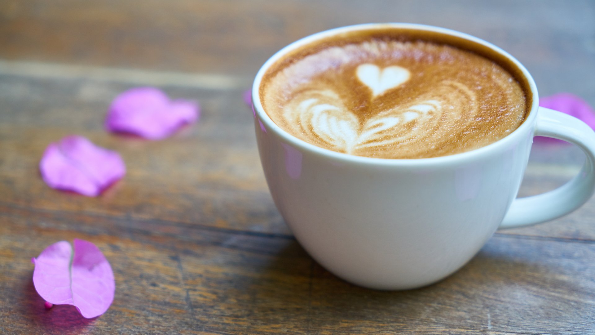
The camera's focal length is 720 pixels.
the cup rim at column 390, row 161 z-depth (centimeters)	19.6
